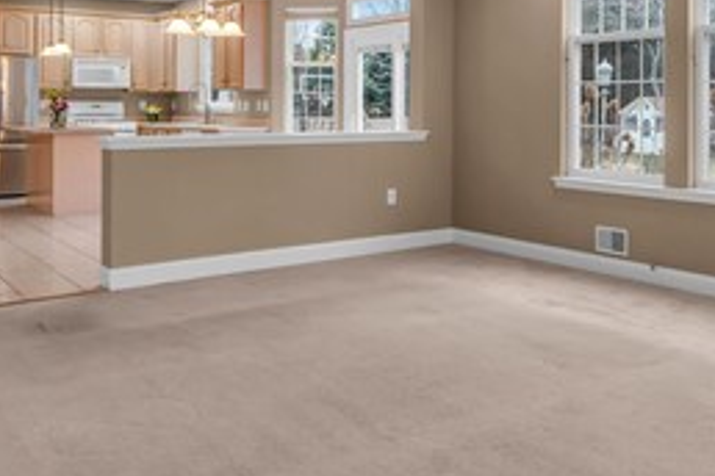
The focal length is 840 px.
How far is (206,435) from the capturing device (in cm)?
323

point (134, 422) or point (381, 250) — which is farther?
point (381, 250)

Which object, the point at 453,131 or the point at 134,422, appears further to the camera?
the point at 453,131

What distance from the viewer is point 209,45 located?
11.1 metres

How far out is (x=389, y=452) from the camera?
9.79 feet

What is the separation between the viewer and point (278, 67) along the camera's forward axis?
998cm

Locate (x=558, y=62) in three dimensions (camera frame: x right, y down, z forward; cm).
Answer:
(144, -126, 576)

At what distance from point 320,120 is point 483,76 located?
12.3 feet

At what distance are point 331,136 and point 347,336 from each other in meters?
2.35

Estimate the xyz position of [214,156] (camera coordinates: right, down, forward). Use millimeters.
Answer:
(-930, -581, 5890)

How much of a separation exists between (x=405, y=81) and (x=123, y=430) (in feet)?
20.0

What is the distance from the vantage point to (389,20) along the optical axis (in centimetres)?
872

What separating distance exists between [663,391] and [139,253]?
350 cm

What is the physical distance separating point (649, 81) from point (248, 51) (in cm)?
598

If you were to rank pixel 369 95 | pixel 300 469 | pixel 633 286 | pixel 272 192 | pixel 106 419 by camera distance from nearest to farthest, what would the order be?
pixel 300 469 < pixel 106 419 < pixel 633 286 < pixel 272 192 < pixel 369 95

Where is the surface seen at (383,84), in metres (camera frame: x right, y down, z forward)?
(0.31, -1.70, 9.11)

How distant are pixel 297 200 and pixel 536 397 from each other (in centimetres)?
321

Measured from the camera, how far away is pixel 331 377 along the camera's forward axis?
148 inches

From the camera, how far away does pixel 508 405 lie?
3.34 metres

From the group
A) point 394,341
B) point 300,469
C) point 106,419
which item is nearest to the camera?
point 300,469

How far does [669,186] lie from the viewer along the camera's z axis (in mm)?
5072

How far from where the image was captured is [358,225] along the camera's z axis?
6.56 metres

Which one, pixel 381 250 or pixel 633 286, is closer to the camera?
pixel 633 286
